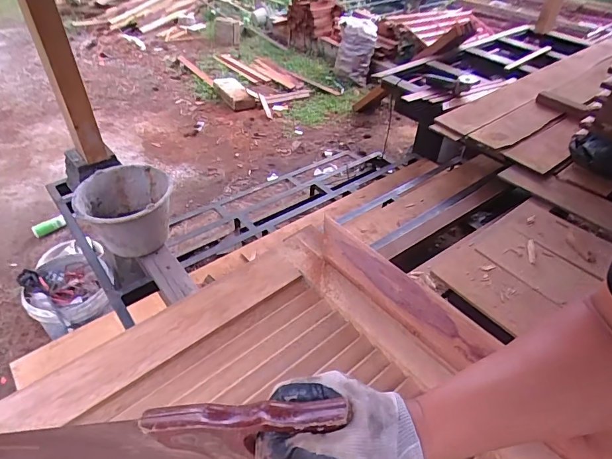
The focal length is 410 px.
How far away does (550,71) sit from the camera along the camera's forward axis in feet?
7.565

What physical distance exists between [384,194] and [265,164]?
0.916 meters

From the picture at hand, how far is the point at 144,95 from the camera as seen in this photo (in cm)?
258.6

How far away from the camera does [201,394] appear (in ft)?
1.519

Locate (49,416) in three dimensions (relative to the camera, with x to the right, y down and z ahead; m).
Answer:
(-0.270, 0.196, 0.429)

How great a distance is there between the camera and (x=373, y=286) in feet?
1.850

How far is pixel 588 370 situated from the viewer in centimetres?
32.6

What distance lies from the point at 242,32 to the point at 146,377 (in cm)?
238.9

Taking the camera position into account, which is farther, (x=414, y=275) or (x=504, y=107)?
(x=504, y=107)

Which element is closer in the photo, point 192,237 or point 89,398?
point 89,398

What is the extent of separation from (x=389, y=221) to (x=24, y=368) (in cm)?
146.7

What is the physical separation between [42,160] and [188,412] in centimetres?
245.7

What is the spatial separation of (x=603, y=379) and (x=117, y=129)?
2.541m

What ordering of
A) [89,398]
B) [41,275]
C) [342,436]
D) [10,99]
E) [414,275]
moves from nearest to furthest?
[342,436], [89,398], [414,275], [41,275], [10,99]

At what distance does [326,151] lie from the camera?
2912mm

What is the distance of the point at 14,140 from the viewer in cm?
225.1

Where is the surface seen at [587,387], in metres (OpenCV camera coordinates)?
(0.222, 0.125, 0.321)

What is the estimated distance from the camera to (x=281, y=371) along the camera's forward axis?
488mm

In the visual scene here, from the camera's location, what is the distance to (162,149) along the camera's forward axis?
2441 millimetres

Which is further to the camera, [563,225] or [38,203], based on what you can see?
[38,203]

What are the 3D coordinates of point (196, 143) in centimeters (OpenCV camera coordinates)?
(-69.1, -54.0, 256.3)

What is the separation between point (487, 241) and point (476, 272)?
156mm

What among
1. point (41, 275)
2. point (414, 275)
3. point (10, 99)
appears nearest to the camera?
point (414, 275)
